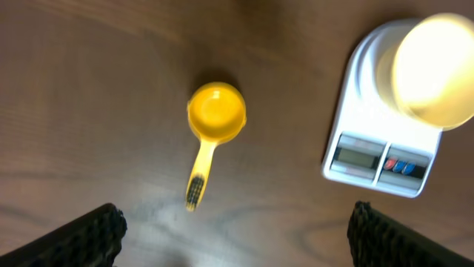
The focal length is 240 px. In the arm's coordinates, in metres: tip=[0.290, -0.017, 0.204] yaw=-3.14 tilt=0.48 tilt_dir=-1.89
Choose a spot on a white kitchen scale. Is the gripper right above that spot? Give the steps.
White kitchen scale: at (382, 147)
Going straight down, the gripper lands at: (211, 162)
Offset right in the picture ≈ 0.225 m
Offset up in the picture ≈ 0.019 m
Picture right, in the arm's axes = (cos(yaw), sin(yaw)) = (cos(-3.14), sin(-3.14)) = (-1.000, -0.002)
Picture up, in the arm's axes = (-sin(yaw), cos(yaw)) = (0.002, -1.000)
Move = offset right * picture right + offset up * picture up = 0.225 * (-1.000, -0.002) + 0.019 * (0.002, -1.000) = (-0.225, -0.019) m
Target = tip + move = (0.290, -0.017) + (-0.225, -0.019) = (0.065, -0.036) m
Length of the move = sqrt((-0.225)^2 + (-0.019)^2) = 0.226 m
Lined up (within 0.02 m)? 0.226 >= 0.02, so no
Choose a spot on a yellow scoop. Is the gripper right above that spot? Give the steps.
Yellow scoop: at (216, 104)
Going straight down, the gripper lands at: (211, 162)
Offset right in the picture ≈ 0.006 m
Offset up in the picture ≈ 0.069 m
Picture right, in the arm's axes = (cos(yaw), sin(yaw)) = (cos(-3.14), sin(-3.14)) = (-1.000, -0.002)
Picture up, in the arm's axes = (-sin(yaw), cos(yaw)) = (0.002, -1.000)
Move = offset right * picture right + offset up * picture up = 0.006 * (-1.000, -0.002) + 0.069 * (0.002, -1.000) = (-0.006, -0.069) m
Target = tip + move = (0.290, -0.017) + (-0.006, -0.069) = (0.284, -0.086) m
Length of the move = sqrt((-0.006)^2 + (-0.069)^2) = 0.069 m
Lined up (within 0.02 m)? 0.069 >= 0.02, so no
